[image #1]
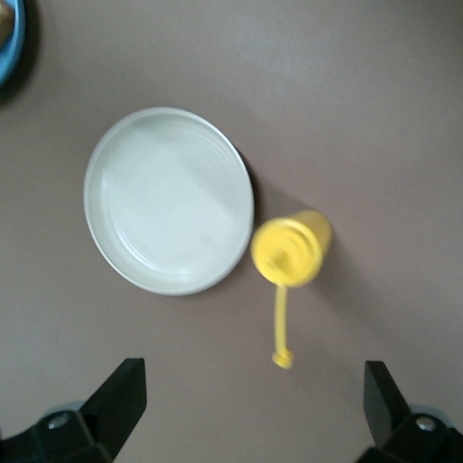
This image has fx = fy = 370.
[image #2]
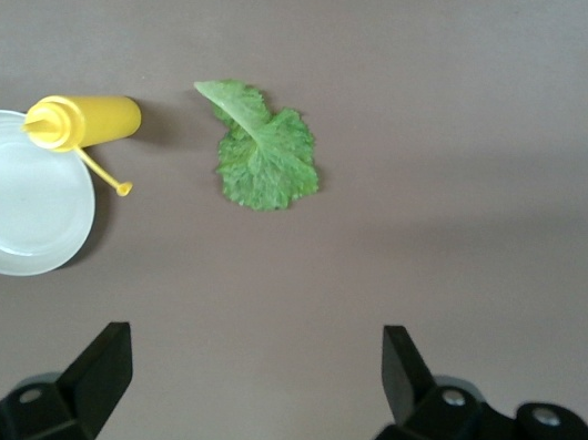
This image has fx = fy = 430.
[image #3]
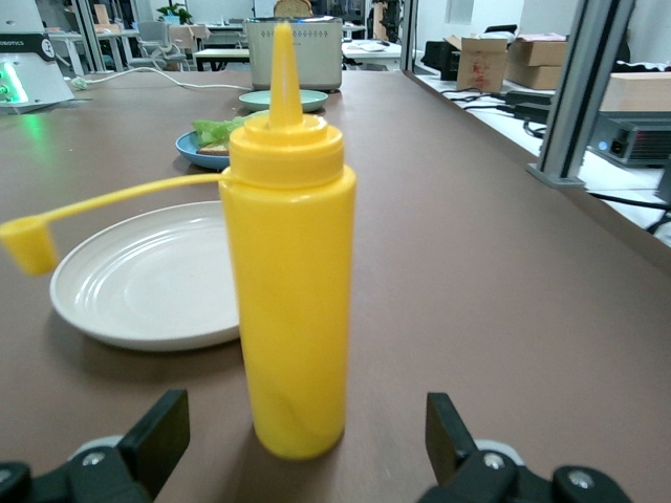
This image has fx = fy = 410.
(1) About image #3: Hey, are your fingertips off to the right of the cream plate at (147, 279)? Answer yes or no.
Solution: yes
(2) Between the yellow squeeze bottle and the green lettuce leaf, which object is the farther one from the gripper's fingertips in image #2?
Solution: green lettuce leaf
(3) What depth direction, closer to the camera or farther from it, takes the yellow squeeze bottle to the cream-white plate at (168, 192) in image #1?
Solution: farther
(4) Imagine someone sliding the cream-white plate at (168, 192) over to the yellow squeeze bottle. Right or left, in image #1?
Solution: right
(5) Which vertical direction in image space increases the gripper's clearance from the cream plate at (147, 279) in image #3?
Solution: down
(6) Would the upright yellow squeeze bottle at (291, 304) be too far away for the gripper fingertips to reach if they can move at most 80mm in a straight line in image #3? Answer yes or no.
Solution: no
